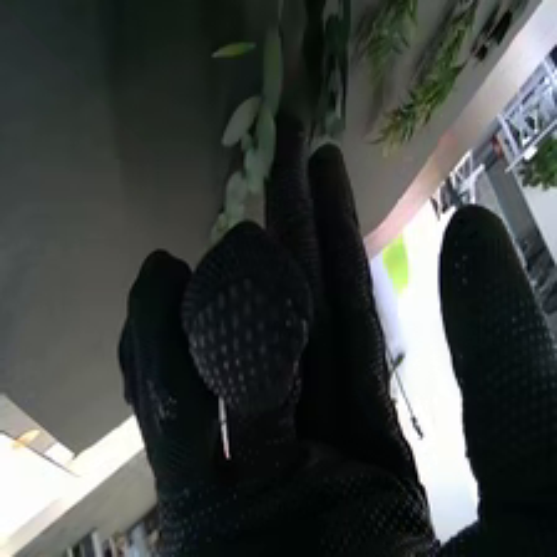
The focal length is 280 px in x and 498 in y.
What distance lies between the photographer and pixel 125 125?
0.100 metres

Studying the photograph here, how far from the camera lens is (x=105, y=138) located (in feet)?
0.322
